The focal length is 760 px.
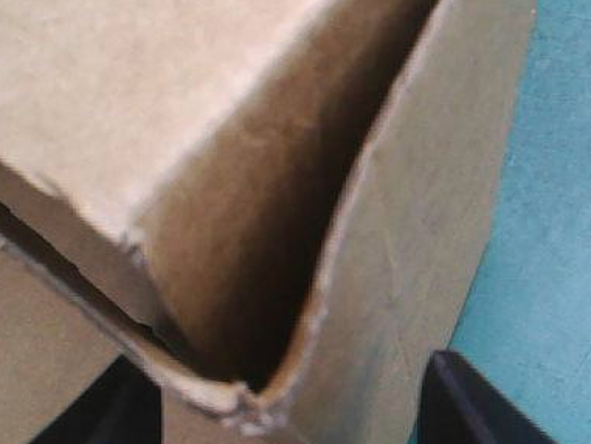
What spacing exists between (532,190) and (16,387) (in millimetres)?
201

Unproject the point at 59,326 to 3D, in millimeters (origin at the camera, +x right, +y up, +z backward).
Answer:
(-89, -40, -289)

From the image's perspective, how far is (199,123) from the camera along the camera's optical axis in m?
0.066

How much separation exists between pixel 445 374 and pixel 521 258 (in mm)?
164

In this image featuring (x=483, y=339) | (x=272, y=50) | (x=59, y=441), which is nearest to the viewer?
(x=272, y=50)

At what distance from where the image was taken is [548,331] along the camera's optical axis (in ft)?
0.837

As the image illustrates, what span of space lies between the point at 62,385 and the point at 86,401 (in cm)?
19.6

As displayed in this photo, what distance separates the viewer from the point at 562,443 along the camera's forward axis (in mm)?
246

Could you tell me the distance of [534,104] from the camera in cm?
27.7

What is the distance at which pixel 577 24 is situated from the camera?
282 millimetres

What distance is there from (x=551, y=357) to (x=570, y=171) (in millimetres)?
64

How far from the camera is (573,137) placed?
0.889ft

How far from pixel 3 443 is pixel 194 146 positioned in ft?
0.829

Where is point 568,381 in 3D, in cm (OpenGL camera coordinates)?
(8.7, -5.1, -25.0)

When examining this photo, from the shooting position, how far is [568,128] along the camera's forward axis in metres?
0.272

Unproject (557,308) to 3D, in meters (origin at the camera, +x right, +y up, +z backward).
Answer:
(0.086, -0.028, -0.256)

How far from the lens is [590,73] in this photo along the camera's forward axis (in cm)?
27.6

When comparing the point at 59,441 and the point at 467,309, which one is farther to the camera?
the point at 467,309

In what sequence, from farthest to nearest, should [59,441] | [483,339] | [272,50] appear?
[483,339] > [59,441] > [272,50]

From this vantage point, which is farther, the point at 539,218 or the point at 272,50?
the point at 539,218

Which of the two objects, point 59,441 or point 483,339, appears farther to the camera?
point 483,339

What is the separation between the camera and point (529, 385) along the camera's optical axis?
0.252 m

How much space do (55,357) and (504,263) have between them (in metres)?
0.167
